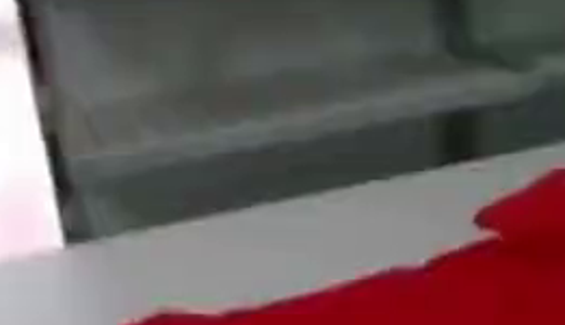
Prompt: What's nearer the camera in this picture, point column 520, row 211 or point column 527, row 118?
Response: point column 520, row 211

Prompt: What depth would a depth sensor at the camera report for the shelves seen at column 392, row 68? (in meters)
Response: 1.55

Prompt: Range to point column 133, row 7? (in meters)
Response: 1.48

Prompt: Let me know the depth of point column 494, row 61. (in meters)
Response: 1.55

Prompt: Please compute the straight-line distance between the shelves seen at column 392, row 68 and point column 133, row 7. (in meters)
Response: 0.55

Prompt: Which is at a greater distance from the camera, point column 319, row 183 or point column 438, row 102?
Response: point column 319, row 183

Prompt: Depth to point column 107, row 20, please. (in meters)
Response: 1.47

